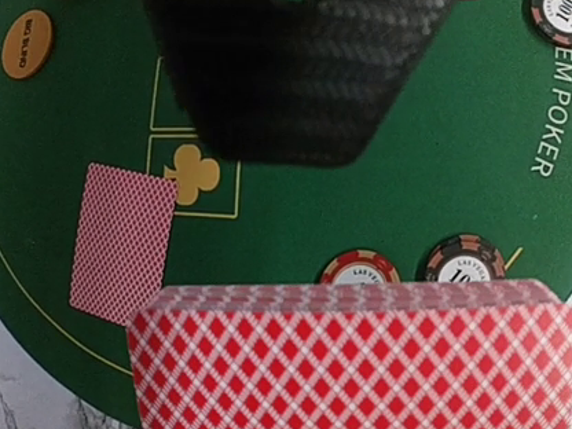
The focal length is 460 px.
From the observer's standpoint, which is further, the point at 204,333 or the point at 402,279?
the point at 402,279

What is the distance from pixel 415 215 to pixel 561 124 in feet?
0.29

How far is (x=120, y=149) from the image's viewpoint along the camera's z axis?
0.26 meters

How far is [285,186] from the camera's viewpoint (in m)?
0.23

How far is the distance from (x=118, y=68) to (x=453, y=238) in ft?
0.69

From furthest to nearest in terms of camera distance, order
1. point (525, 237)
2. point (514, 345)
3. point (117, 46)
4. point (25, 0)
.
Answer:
point (25, 0) → point (117, 46) → point (525, 237) → point (514, 345)

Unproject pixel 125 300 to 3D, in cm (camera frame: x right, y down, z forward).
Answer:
(-9.3, 4.9, 25.6)

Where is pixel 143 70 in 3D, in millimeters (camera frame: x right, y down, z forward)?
(-84, -82, 254)

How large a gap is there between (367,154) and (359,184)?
0.051 ft

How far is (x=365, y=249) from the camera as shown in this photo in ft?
0.74

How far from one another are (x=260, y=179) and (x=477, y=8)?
0.14 meters

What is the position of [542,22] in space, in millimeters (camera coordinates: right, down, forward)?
(129, -99, 197)

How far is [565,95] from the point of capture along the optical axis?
20.1 cm

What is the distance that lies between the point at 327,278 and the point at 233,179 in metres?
0.07

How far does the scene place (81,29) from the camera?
0.871ft

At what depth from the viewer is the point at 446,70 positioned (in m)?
0.21

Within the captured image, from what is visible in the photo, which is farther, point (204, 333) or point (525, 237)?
point (525, 237)

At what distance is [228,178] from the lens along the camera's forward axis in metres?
0.24

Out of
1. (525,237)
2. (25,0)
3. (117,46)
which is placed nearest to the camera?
(525,237)

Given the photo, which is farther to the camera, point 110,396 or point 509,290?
point 110,396

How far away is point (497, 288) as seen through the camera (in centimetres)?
6.0

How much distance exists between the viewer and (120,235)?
0.26m

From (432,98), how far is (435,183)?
4.3 cm
